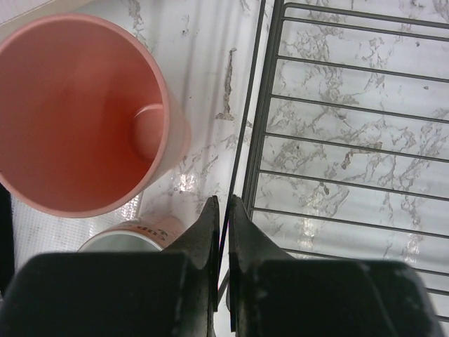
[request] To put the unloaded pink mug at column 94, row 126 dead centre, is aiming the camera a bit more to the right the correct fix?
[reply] no
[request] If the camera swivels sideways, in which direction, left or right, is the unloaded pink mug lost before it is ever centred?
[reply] right
